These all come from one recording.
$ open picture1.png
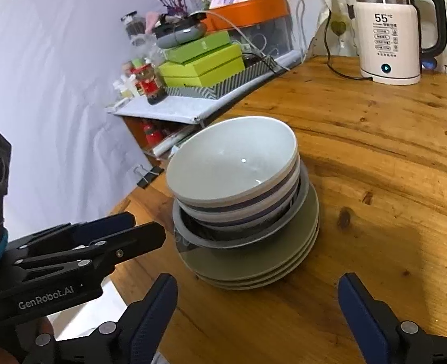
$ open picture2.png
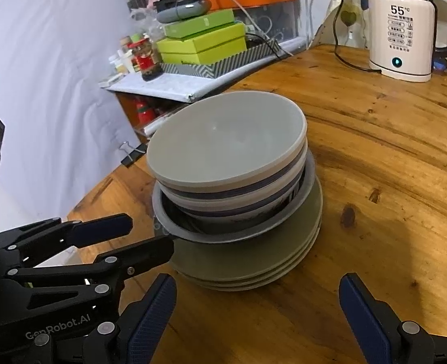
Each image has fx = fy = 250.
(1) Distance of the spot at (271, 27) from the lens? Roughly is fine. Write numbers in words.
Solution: Sixty-three centimetres
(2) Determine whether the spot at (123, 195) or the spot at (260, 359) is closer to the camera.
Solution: The spot at (260, 359)
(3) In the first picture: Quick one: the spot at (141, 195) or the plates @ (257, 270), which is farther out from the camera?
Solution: The spot at (141, 195)
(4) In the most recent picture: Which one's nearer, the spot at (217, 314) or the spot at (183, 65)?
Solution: The spot at (217, 314)
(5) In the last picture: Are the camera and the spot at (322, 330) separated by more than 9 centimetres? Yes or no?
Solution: Yes
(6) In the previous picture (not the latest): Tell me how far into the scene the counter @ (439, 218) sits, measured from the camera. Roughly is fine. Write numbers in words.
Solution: Eighteen centimetres
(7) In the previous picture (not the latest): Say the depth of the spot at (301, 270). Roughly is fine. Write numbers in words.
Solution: Twenty-one centimetres
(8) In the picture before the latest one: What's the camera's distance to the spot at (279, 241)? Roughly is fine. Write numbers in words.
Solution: Twenty centimetres
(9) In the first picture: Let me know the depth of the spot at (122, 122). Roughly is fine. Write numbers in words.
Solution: One hundred twelve centimetres
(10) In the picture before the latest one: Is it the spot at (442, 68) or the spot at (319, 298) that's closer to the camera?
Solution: The spot at (319, 298)
